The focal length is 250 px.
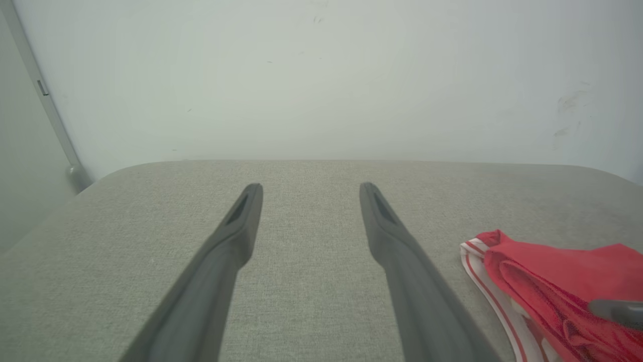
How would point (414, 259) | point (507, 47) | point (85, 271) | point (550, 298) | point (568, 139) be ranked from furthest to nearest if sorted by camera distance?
point (568, 139)
point (507, 47)
point (85, 271)
point (550, 298)
point (414, 259)

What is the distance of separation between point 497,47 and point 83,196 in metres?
0.904

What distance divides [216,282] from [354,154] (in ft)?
2.134

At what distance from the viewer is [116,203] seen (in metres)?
0.337

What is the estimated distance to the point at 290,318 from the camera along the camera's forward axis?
8.09 inches

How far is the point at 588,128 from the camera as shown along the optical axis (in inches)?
28.63

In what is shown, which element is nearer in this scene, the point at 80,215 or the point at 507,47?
the point at 80,215

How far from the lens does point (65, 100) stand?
23.09 inches

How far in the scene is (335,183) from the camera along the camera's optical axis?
0.399 meters

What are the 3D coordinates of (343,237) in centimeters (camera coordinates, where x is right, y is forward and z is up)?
(2.6, 28.8, -7.7)

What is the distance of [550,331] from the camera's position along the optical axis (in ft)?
0.566

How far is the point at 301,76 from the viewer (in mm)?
593

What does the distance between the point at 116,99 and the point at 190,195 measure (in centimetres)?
45.5

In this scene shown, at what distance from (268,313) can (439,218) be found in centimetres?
24.2

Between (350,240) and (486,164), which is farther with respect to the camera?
(486,164)

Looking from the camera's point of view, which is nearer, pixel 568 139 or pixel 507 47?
pixel 507 47

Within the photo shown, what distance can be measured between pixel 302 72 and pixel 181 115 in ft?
1.078

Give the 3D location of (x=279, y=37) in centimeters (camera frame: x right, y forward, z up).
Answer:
(-9.5, 55.2, 30.2)

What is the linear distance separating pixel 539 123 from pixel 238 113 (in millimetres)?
860

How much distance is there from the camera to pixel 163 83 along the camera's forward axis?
23.00 inches

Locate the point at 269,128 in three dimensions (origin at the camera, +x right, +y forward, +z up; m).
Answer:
(-0.139, 0.652, 0.113)

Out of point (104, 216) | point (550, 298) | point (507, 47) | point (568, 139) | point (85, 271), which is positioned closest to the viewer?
point (550, 298)

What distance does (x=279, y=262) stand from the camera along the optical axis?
0.831ft
